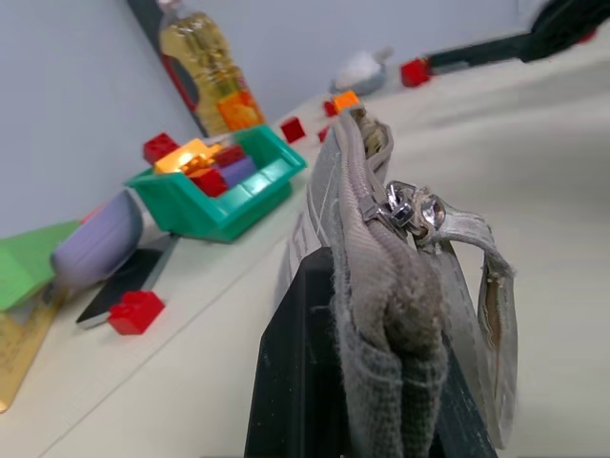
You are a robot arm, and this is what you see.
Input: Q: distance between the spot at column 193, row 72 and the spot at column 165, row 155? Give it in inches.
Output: 8.0 inches.
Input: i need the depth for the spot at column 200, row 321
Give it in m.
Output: 0.276 metres.
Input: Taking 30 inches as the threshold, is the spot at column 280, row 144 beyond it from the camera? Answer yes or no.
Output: No.
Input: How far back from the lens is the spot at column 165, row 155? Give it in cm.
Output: 41.3 centimetres.
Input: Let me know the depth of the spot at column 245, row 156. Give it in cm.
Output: 40.4 centimetres.
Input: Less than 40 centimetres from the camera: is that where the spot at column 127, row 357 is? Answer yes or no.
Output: Yes.
